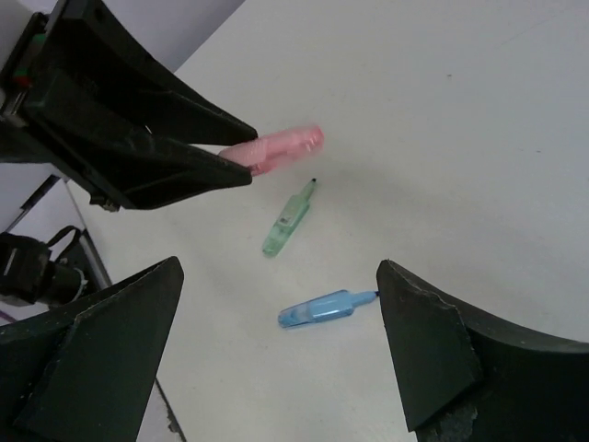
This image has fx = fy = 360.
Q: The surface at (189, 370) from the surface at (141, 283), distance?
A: 37 cm
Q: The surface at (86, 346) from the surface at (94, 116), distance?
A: 14 cm
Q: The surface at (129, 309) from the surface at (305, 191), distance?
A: 37 cm
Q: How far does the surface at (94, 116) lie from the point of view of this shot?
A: 18 cm
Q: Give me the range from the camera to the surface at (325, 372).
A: 37 cm
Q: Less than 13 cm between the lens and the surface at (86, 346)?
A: yep
